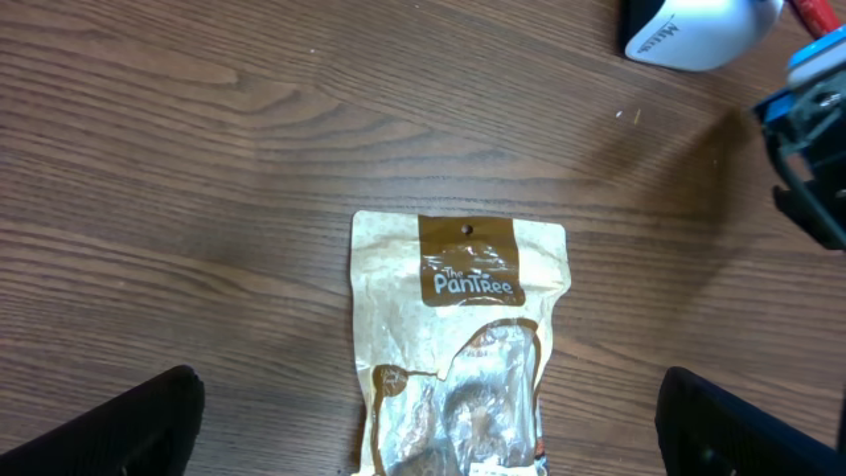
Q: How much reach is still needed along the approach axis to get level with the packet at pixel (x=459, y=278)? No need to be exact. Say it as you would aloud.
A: Eighteen centimetres
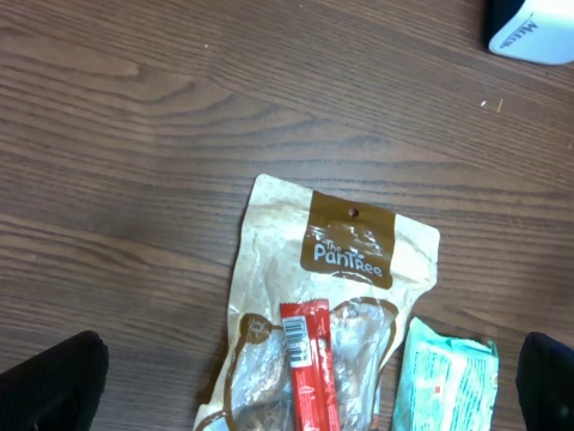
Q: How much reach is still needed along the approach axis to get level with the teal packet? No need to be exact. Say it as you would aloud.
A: Fourteen centimetres
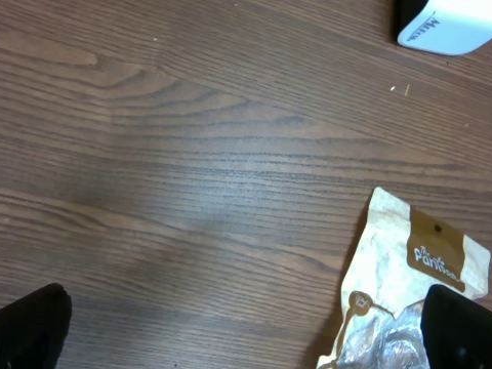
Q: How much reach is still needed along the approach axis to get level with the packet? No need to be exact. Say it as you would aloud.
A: Twenty centimetres
